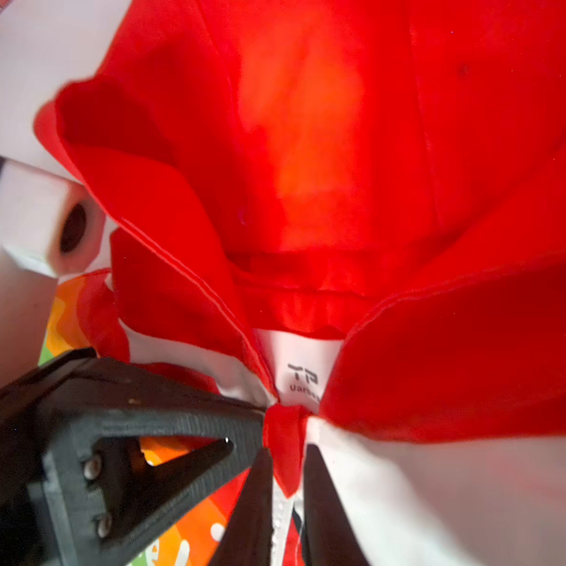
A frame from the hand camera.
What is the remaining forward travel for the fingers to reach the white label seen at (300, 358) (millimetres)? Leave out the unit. 37
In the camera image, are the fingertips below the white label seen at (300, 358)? yes
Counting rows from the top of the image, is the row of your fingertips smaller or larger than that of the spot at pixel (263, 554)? smaller
